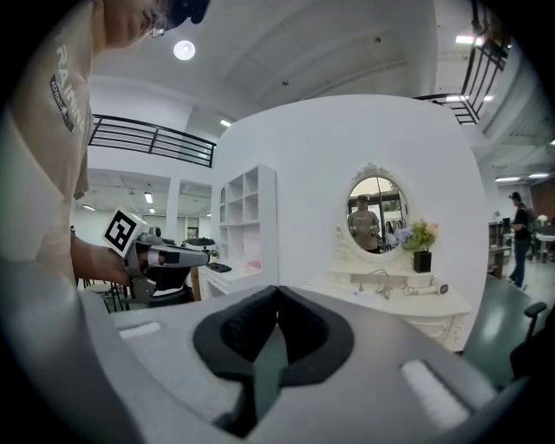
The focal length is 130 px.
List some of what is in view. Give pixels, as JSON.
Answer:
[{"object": "hair dryer", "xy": [426, 289]}]

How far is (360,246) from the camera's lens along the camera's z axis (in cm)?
90.9

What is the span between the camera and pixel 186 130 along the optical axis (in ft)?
9.866

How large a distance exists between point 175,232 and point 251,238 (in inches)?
75.78

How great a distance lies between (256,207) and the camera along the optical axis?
1.511 meters

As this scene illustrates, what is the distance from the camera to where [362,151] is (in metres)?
0.895

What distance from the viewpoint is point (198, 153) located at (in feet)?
9.823

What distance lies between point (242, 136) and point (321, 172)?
1896mm

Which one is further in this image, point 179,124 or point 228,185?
point 179,124

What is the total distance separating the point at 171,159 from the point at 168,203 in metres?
1.022

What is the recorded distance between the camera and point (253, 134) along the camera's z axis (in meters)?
1.953

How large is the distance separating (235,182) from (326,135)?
1.293 m

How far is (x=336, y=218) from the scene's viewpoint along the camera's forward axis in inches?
41.45

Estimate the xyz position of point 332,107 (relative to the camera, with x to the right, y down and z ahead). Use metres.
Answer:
(0.565, -1.200, 1.071)

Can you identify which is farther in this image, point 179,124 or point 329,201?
point 179,124

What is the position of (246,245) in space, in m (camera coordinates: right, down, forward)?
(-0.468, 0.352, 1.860)

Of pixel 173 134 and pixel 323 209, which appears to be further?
pixel 173 134

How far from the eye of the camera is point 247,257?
1832mm
